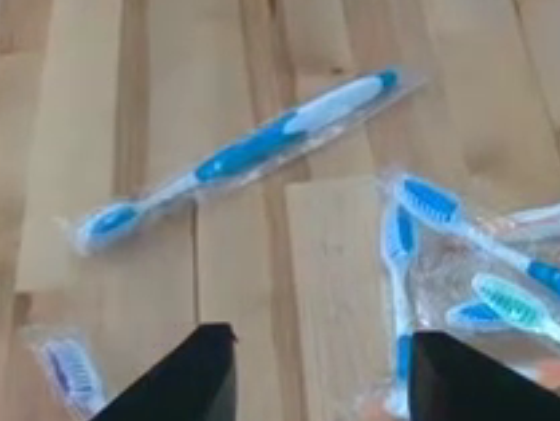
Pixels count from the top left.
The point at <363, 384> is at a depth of 14 inches.
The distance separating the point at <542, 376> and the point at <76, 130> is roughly 11 inches.
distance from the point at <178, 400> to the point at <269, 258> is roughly 12 inches
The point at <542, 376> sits 13 inches from the camera.
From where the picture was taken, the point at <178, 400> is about 3 inches away.
